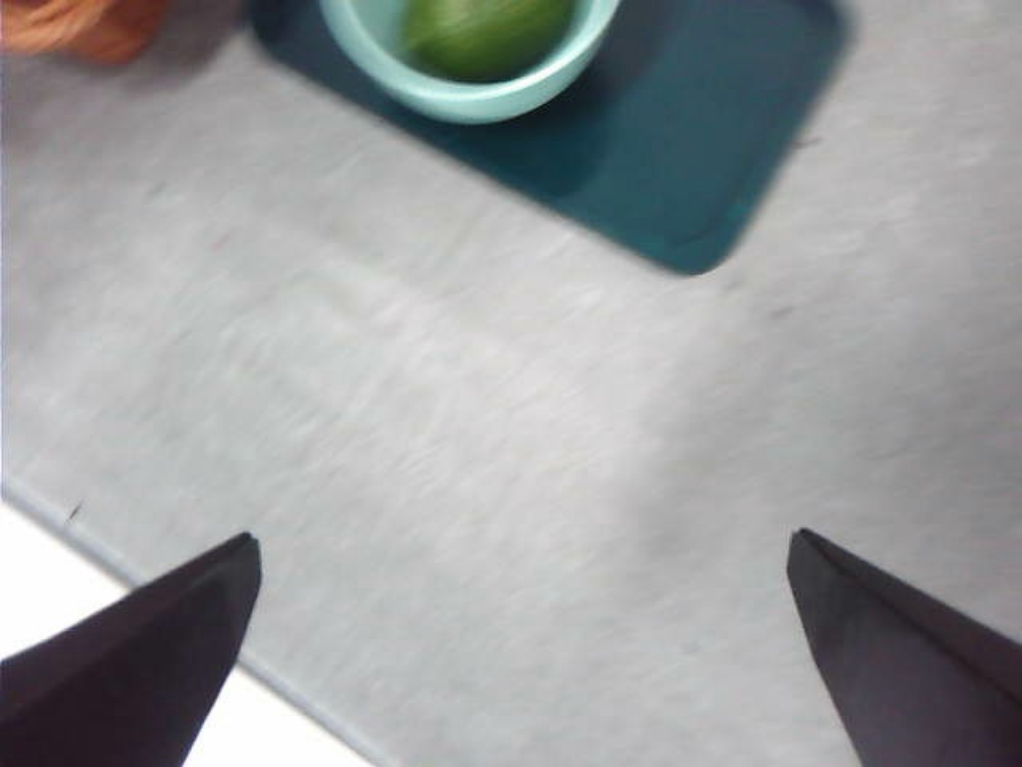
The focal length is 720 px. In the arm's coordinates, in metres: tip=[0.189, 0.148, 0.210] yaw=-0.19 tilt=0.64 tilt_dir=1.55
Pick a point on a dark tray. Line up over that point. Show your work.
Dark tray: pixel (661, 147)
Spot straight below the gripper: (576, 566)
Error right in the image: about 0.042 m
Error up in the image: about 0.190 m
Image right, in the arm's axes = (cos(yaw), sin(yaw)) = (cos(-0.19), sin(-0.19)) = (0.982, -0.189)
Image up, in the arm's axes = (-sin(yaw), cos(yaw)) = (0.189, 0.982)
Move = error right * image right + error up * image up = 0.042 * (0.982, -0.189) + 0.190 * (0.189, 0.982) = (0.077, 0.179) m
New position = tip + move = (0.189, 0.148) + (0.077, 0.179) = (0.266, 0.327) m
Distance to move = sqrt(0.077^2 + 0.179^2) = 0.195 m
Lined up already (within 0.02 m)? 0.195 >= 0.02, so no
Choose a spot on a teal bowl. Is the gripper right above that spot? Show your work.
Teal bowl: pixel (363, 24)
Spot straight below the gripper: (576, 566)
Error right in the image: about -0.087 m
Error up in the image: about 0.226 m
Image right, in the arm's axes = (cos(yaw), sin(yaw)) = (cos(-0.19), sin(-0.19)) = (0.982, -0.189)
Image up, in the arm's axes = (-sin(yaw), cos(yaw)) = (0.189, 0.982)
Move = error right * image right + error up * image up = -0.087 * (0.982, -0.189) + 0.226 * (0.189, 0.982) = (-0.043, 0.238) m
New position = tip + move = (0.189, 0.148) + (-0.043, 0.238) = (0.146, 0.386) m
Distance to move = sqrt((-0.043)^2 + 0.238^2) = 0.242 m
Lined up (within 0.02 m)? 0.242 >= 0.02, so no
